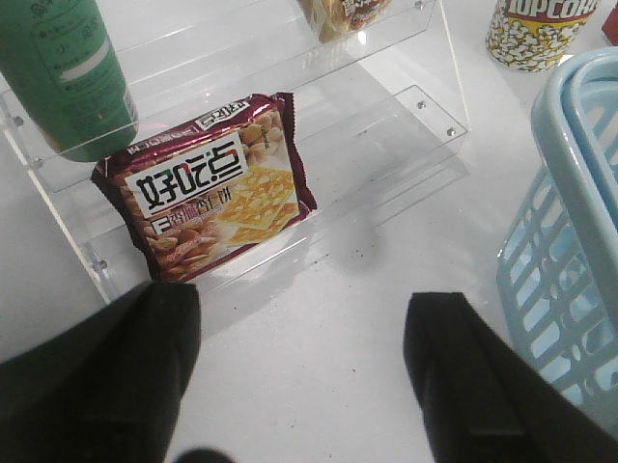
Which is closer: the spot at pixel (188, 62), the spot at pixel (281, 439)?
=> The spot at pixel (281, 439).
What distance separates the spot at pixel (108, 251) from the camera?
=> Roughly 410 millimetres.
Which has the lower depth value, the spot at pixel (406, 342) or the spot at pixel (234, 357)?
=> The spot at pixel (406, 342).
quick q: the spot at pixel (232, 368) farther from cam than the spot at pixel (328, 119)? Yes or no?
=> No.
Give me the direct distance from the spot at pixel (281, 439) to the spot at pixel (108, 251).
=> Roughly 212 millimetres.
